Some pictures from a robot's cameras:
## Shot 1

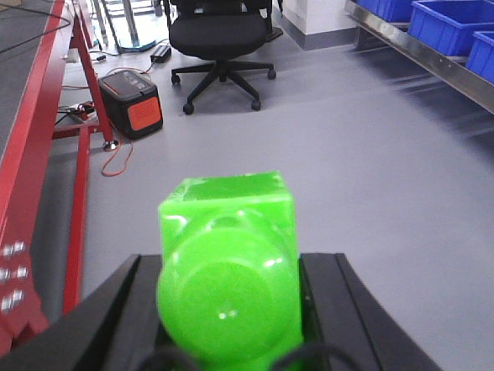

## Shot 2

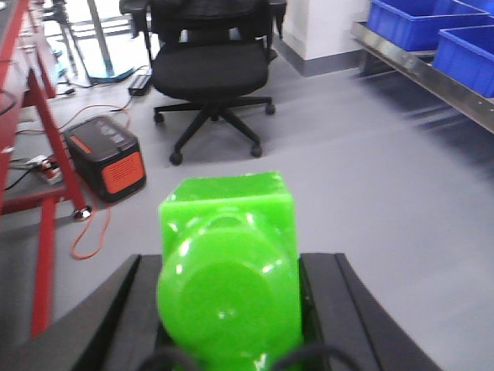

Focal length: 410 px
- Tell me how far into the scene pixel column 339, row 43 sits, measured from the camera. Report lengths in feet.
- The depth is 8.0ft.
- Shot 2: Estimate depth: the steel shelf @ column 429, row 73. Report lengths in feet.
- It's about 5.9ft away.
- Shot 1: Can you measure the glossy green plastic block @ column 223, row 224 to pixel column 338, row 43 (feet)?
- 9.9ft or so.
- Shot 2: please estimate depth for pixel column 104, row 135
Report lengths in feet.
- Close to 5.5ft.
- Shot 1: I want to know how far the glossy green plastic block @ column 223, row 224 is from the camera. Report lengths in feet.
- I'd say 0.3ft.
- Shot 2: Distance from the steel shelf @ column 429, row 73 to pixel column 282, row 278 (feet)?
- 6.4ft
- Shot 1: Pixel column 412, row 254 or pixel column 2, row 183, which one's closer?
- Pixel column 2, row 183.
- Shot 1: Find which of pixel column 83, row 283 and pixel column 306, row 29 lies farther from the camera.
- pixel column 306, row 29
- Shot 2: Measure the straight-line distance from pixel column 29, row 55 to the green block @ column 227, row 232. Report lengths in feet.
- Just about 4.5ft.
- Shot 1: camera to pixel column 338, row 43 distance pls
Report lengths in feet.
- Maybe 9.4ft.
